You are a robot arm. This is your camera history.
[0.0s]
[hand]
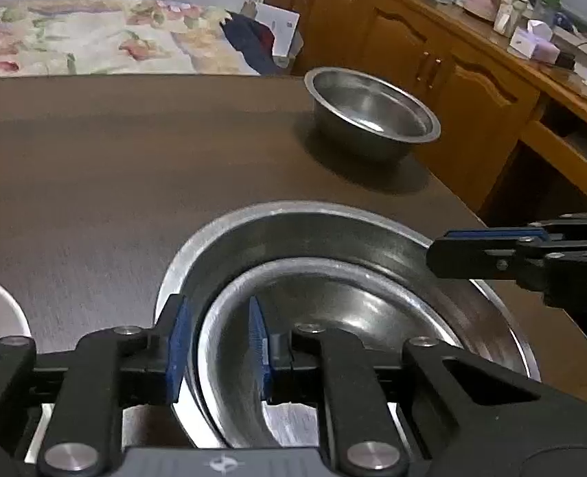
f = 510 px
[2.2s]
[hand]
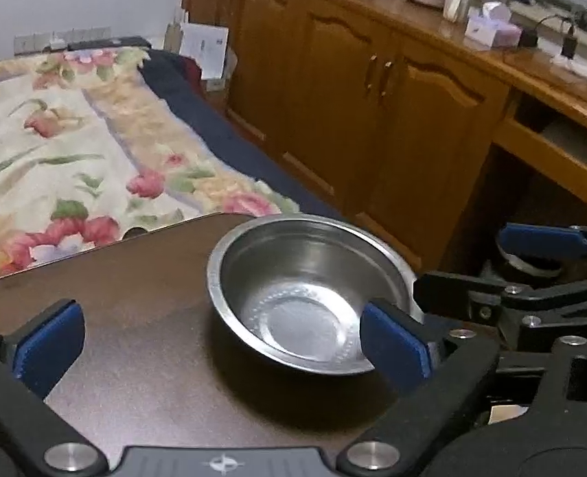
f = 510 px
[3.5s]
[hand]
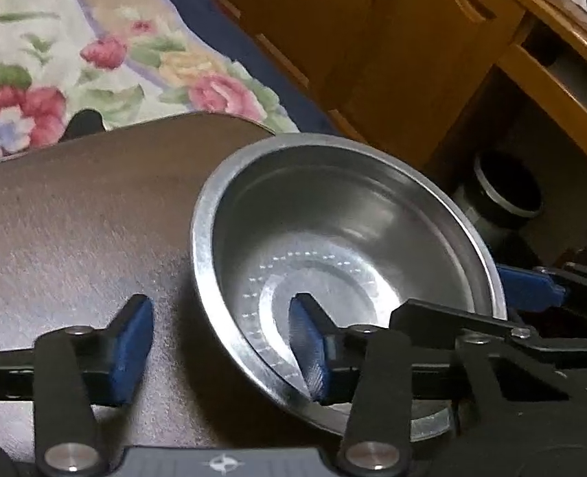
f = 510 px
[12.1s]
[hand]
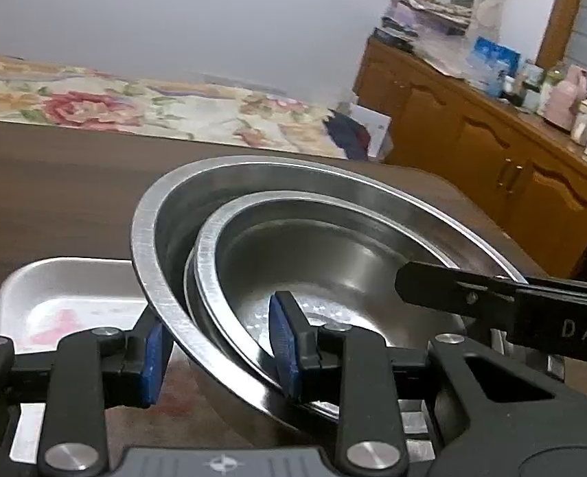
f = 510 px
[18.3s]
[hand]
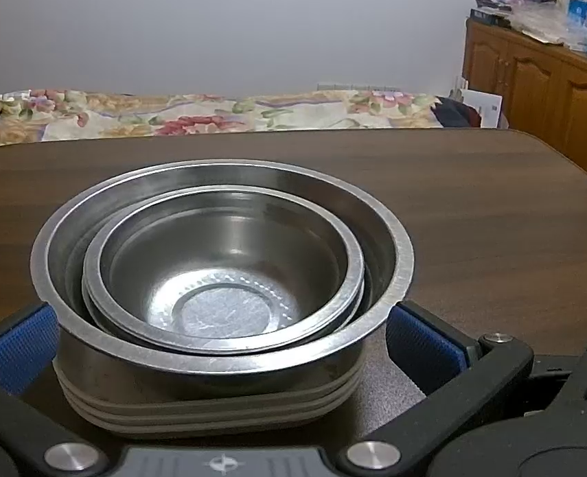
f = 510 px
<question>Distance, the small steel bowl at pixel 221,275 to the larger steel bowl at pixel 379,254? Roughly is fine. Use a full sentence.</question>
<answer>From the small steel bowl at pixel 221,275 to the larger steel bowl at pixel 379,254 it is 0.1 m.</answer>
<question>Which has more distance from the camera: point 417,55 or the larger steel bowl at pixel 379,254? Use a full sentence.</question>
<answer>Between the larger steel bowl at pixel 379,254 and point 417,55, the object deeper in the scene is point 417,55.</answer>
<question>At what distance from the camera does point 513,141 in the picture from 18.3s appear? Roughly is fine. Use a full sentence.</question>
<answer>Seen from the camera, point 513,141 in the picture from 18.3s lies at a depth of 0.6 m.</answer>
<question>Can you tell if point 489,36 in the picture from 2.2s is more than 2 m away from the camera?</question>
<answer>No</answer>
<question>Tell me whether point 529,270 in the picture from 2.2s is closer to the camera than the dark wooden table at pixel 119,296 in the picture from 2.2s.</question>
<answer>No</answer>
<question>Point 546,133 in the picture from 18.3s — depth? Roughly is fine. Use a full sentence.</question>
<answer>Point 546,133 in the picture from 18.3s is at a depth of 1.8 m.</answer>
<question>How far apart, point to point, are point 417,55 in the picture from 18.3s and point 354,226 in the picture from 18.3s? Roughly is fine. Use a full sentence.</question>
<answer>From point 417,55 in the picture from 18.3s to point 354,226 in the picture from 18.3s it is 2.3 m.</answer>
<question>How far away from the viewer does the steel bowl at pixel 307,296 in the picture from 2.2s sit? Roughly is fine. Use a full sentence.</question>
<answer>From the lens, the steel bowl at pixel 307,296 in the picture from 2.2s is about 0.4 m away.</answer>
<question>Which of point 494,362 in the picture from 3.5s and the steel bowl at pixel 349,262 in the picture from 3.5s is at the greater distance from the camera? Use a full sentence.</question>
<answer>Of point 494,362 in the picture from 3.5s and the steel bowl at pixel 349,262 in the picture from 3.5s, the one farther from the camera is the steel bowl at pixel 349,262 in the picture from 3.5s.</answer>
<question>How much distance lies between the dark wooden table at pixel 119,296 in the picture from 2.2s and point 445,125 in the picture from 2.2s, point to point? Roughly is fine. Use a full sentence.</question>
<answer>Point 445,125 in the picture from 2.2s lies at a distance from the dark wooden table at pixel 119,296 in the picture from 2.2s of about 1.1 m.</answer>
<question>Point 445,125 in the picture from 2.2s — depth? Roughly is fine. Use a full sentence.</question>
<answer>Point 445,125 in the picture from 2.2s sits 1.3 m from the camera.</answer>
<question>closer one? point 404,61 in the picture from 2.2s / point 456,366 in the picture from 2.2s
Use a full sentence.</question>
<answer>In the depth comparison of point 404,61 in the picture from 2.2s and point 456,366 in the picture from 2.2s, the closer one is point 456,366 in the picture from 2.2s.</answer>
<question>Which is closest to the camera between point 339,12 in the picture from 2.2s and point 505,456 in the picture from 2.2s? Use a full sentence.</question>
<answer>Of point 505,456 in the picture from 2.2s and point 339,12 in the picture from 2.2s, the one nearer the lens is point 505,456 in the picture from 2.2s.</answer>
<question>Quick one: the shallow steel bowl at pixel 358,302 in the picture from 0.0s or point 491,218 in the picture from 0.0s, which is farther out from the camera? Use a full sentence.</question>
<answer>Seen from the camera, of point 491,218 in the picture from 0.0s and the shallow steel bowl at pixel 358,302 in the picture from 0.0s the further one is point 491,218 in the picture from 0.0s.</answer>
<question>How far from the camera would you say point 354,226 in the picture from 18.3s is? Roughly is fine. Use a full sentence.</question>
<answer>As far as I can tell, point 354,226 in the picture from 18.3s is 0.3 m from the camera.</answer>
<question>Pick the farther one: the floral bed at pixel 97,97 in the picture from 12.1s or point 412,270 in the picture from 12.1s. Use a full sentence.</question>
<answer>Comparing the floral bed at pixel 97,97 in the picture from 12.1s with point 412,270 in the picture from 12.1s, the object at greater depth is the floral bed at pixel 97,97 in the picture from 12.1s.</answer>
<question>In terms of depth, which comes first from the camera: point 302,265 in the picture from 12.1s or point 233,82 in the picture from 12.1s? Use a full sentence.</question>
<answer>Of point 302,265 in the picture from 12.1s and point 233,82 in the picture from 12.1s, nearest the camera position is point 302,265 in the picture from 12.1s.</answer>
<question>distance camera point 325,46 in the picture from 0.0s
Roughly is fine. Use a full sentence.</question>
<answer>Point 325,46 in the picture from 0.0s is at a depth of 1.9 m.</answer>
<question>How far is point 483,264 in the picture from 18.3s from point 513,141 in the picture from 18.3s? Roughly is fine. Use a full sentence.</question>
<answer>A string stretched from point 483,264 in the picture from 18.3s to point 513,141 in the picture from 18.3s would measure 0.3 m.</answer>
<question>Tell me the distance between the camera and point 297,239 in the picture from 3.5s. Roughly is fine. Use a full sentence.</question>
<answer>Seen from the camera, point 297,239 in the picture from 3.5s lies at a depth of 0.2 m.</answer>
